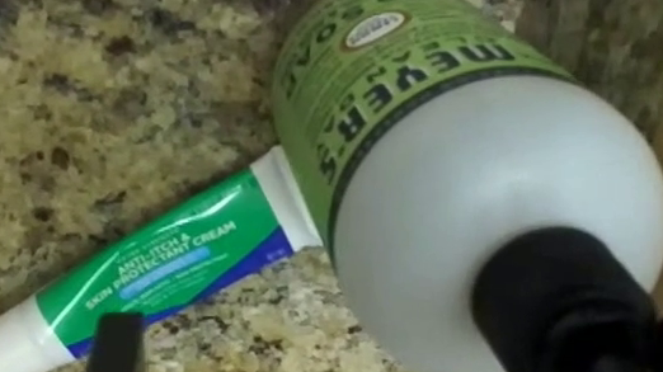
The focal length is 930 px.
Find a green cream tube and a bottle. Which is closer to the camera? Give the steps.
Green cream tube: pixel (243, 226), depth ≈ 29.3 cm
Bottle: pixel (457, 152), depth ≈ 17.1 cm
Compare the depths: 17.1 < 29.3
Closer: bottle
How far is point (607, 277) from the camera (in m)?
0.151
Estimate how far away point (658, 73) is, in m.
0.216
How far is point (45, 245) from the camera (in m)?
0.300
